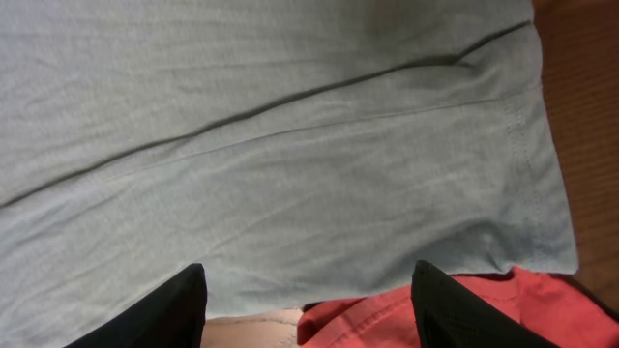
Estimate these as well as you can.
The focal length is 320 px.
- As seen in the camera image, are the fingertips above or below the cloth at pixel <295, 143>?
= below
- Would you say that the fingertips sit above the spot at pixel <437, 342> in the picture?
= yes
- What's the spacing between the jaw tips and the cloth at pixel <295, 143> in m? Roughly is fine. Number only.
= 0.13
